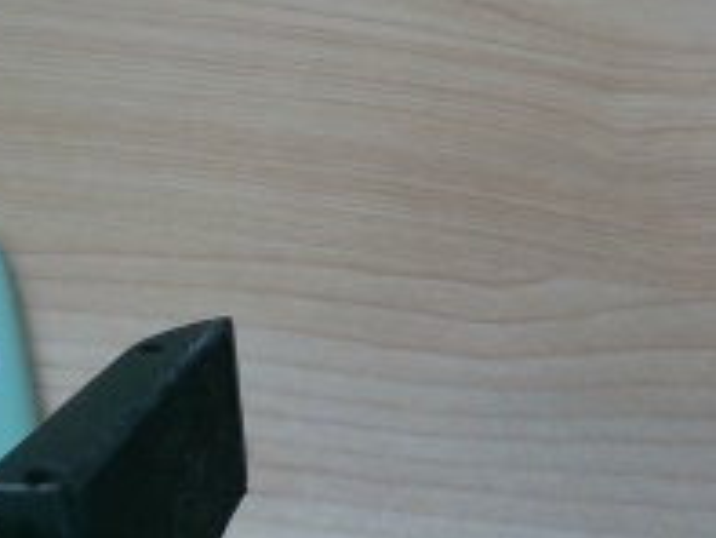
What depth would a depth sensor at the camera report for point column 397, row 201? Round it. 0.19 metres
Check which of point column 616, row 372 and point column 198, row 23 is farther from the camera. point column 198, row 23
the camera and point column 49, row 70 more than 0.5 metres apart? no
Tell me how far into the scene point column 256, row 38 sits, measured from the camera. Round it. 0.23 metres
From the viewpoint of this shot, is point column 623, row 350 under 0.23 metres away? yes
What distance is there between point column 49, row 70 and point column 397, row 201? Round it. 0.11 metres
